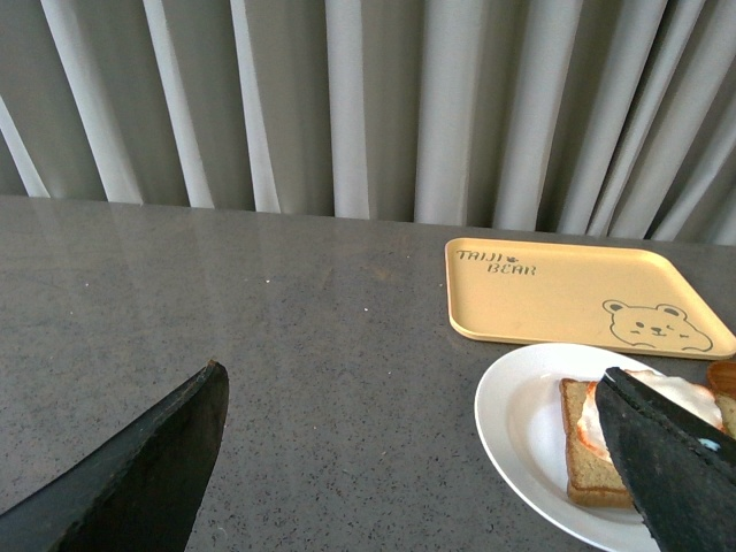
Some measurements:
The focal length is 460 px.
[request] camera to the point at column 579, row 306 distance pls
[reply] 54.6 cm
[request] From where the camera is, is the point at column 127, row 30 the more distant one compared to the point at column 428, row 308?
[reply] yes
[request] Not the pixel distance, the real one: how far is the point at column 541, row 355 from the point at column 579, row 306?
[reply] 15.1 cm
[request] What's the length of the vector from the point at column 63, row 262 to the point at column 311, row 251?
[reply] 34.0 cm
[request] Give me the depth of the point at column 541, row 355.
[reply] 43.1 cm
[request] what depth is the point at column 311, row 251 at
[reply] 66.7 cm
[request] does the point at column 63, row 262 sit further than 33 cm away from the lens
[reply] yes
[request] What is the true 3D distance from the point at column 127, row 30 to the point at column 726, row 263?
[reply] 91.0 cm
